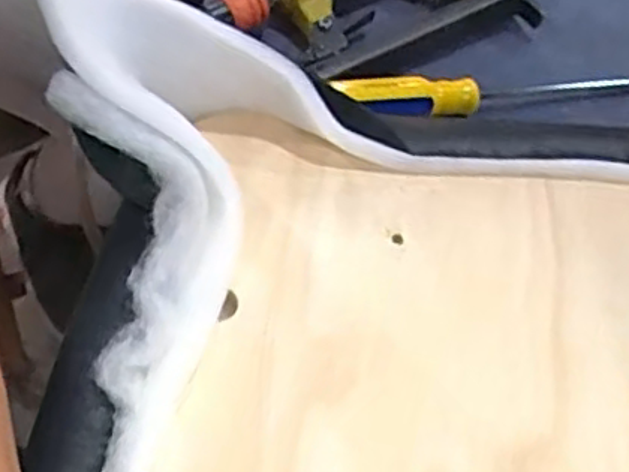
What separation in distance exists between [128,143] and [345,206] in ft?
0.40

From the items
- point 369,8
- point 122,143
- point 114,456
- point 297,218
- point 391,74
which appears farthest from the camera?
point 369,8

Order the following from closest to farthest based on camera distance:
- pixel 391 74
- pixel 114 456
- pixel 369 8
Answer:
pixel 114 456
pixel 391 74
pixel 369 8

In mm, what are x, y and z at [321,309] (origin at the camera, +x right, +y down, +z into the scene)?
(3, 34, 408)

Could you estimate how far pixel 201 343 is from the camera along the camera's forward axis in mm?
381

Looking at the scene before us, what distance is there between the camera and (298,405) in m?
0.38

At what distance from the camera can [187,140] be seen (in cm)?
39.7

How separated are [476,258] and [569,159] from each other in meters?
0.09

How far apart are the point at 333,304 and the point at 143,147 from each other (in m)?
0.12

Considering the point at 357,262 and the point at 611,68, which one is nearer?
the point at 357,262

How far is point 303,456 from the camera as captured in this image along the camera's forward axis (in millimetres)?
363

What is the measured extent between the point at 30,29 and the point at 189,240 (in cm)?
31.0

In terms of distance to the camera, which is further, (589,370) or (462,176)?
(462,176)

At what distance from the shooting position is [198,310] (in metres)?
0.39

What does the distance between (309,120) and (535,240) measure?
5.31 inches

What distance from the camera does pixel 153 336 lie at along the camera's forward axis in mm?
365

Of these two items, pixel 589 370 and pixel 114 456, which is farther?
pixel 589 370

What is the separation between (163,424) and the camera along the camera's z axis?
0.35 meters

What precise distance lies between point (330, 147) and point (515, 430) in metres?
0.18

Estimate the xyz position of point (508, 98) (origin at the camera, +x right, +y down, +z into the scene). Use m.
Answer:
(0.128, -0.092, 0.568)

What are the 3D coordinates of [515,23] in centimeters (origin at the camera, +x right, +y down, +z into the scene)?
(14.0, -14.9, 59.5)

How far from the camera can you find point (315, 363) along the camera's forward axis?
39.0 cm

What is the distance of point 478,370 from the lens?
1.303 ft
